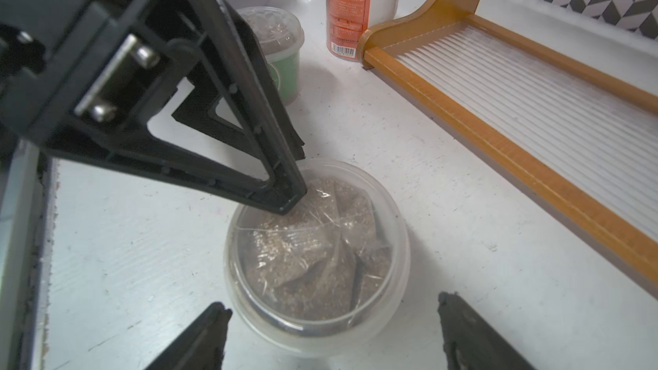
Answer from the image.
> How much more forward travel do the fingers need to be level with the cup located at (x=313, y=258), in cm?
1.8 cm
